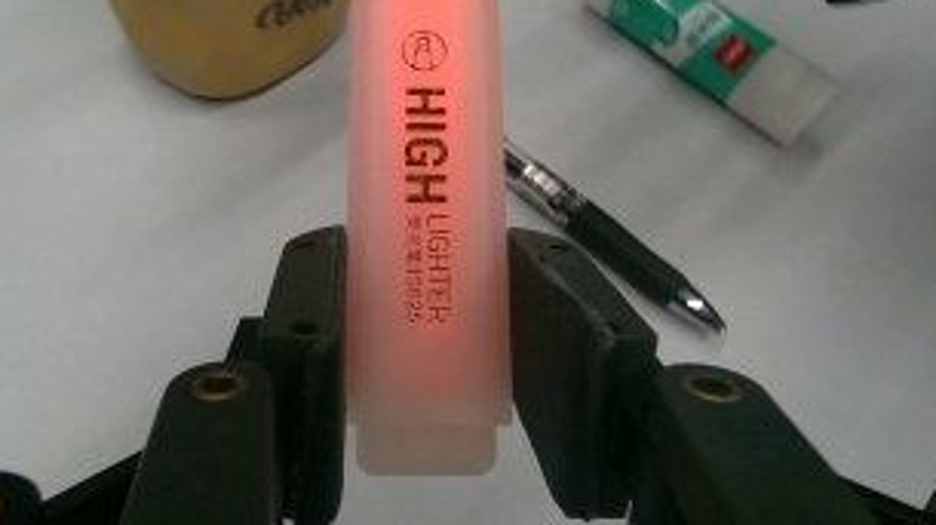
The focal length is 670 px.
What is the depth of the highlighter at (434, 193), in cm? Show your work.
Real size ≈ 2.2 cm
Endpoints: (348, 193), (504, 193)
Apparent size = 504 - 348 = 156 px
Depth = focal length * real size / apparent size = 670 * 2.2 / 156 = 9.4 cm
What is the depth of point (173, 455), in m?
0.061
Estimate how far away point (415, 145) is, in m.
0.093
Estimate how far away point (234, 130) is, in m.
0.224
